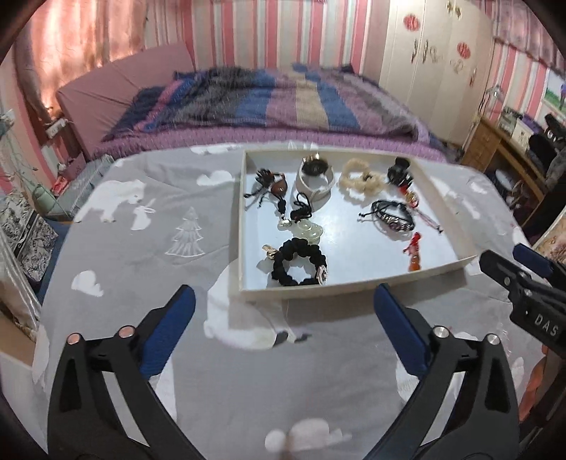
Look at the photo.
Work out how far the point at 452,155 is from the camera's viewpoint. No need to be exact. 208 cm
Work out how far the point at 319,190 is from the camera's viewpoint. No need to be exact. 30 cm
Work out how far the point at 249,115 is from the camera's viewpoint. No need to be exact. 103 cm
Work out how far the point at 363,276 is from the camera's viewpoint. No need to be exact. 24 cm
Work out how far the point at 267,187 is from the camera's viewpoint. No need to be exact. 32 cm
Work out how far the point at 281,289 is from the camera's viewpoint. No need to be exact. 20 cm
